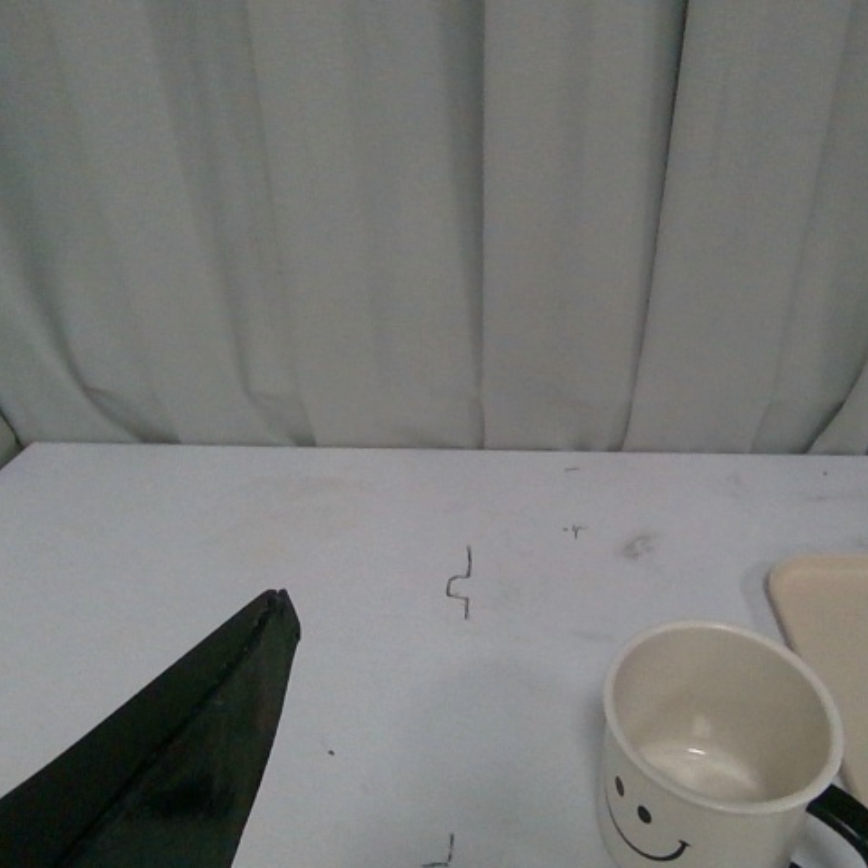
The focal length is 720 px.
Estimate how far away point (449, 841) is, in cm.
32.9
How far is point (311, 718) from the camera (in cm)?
38.5
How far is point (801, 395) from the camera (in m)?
0.575
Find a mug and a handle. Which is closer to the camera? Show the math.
Mug: pixel (715, 740), depth ≈ 37.0 cm
Handle: pixel (852, 829), depth ≈ 27.0 cm
Comparison: 27.0 < 37.0
Closer to the camera: handle
